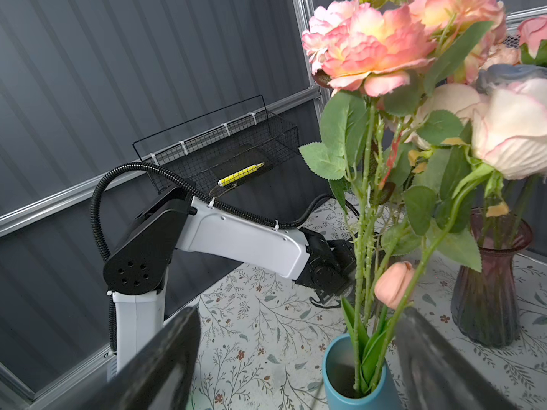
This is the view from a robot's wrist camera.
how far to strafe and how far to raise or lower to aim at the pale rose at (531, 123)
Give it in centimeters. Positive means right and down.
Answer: (+13.9, -4.4)
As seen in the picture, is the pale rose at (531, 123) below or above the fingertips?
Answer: above
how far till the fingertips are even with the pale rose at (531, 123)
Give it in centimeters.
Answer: 9.2
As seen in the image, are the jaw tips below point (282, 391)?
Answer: no
